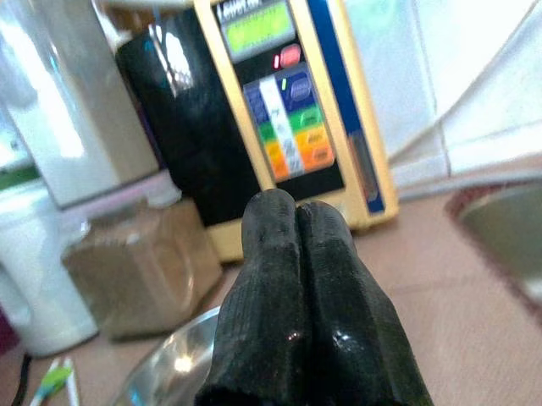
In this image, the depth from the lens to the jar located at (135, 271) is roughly 29.9 cm.
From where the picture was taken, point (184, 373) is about 24.8 cm away.
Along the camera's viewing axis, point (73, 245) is 30.5 cm out.
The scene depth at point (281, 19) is 31.9 cm.
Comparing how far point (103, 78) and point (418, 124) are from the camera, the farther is point (418, 124).
